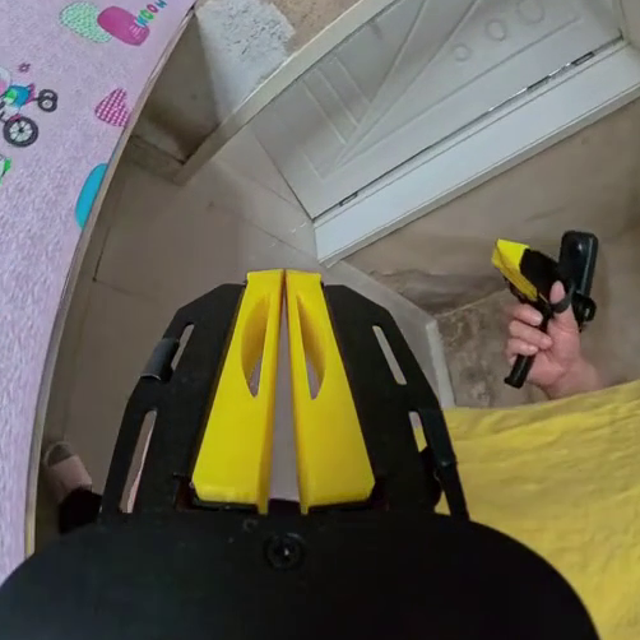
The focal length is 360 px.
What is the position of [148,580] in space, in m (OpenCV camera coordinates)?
(-0.026, 0.041, 0.044)

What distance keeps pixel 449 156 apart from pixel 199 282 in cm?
123.4

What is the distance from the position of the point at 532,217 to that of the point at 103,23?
80.53 inches

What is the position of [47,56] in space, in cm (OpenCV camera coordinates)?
(-36.2, -33.9, 30.5)

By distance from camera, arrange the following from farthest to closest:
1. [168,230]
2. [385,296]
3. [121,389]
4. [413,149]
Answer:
1. [385,296]
2. [413,149]
3. [168,230]
4. [121,389]

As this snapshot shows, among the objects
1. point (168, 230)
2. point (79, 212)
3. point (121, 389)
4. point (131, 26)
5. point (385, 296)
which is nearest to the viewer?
point (79, 212)

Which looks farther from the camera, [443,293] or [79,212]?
[443,293]

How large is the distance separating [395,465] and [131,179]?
1.30 m

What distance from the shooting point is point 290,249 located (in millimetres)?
1623

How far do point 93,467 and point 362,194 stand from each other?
5.219 ft

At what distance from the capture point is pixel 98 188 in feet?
1.07

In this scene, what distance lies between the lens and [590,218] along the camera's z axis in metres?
1.82

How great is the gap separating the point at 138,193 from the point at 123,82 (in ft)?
2.45

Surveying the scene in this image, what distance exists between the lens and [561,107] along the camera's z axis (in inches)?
46.33

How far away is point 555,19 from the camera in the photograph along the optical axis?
37.88 inches

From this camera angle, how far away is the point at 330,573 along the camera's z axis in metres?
0.05

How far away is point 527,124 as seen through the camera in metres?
1.29

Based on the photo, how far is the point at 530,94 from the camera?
1.27 metres

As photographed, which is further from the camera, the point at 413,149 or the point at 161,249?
the point at 413,149

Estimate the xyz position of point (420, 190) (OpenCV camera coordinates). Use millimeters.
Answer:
(467, -584, 1549)

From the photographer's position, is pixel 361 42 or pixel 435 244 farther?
pixel 435 244

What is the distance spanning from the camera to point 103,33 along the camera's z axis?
1.304 ft

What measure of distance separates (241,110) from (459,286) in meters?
1.89
